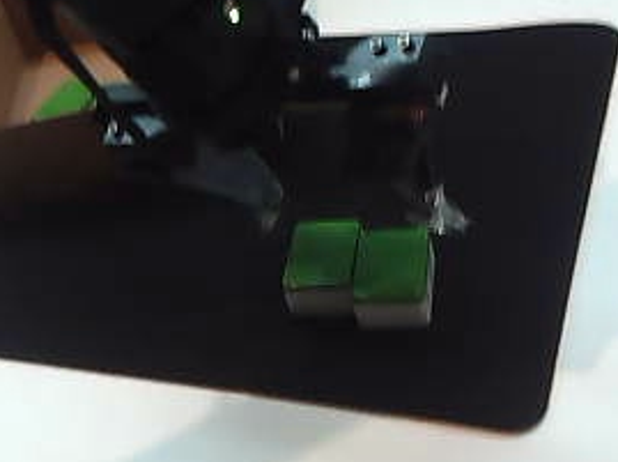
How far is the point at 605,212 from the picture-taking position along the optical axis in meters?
0.514

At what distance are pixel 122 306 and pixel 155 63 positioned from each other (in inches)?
7.83

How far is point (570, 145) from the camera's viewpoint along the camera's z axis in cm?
55.0

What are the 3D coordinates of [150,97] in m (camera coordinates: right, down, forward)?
(-0.060, -0.051, 0.395)

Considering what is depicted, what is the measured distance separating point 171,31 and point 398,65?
82mm

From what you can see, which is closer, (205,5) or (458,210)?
(205,5)

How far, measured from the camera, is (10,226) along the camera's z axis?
0.613m

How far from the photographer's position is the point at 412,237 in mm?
493

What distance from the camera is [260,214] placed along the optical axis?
0.560 meters

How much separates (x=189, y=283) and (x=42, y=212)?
0.129 metres

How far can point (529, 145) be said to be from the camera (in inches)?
21.94

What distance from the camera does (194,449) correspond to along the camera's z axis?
0.464 m

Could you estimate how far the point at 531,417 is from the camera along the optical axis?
438mm

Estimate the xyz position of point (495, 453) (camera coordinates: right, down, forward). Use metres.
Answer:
(0.072, 0.088, 0.431)

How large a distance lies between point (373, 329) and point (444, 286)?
0.040 metres

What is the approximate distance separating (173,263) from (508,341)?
0.597 feet

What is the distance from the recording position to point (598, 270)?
1.603 feet

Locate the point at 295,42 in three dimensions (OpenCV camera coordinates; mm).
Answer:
(-5, -72, 399)

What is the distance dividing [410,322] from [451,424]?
5.4cm
